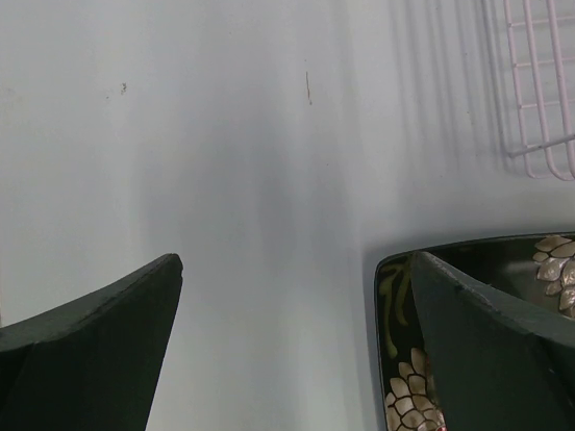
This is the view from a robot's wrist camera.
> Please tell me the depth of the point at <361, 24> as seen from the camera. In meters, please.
0.30 m.
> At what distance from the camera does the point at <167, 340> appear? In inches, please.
5 in.
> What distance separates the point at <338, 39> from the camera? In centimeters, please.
30 cm.
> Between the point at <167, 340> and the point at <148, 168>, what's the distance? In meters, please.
0.19 m.
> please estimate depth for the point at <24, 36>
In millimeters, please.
306 mm.
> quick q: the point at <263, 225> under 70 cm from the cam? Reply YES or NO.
YES.
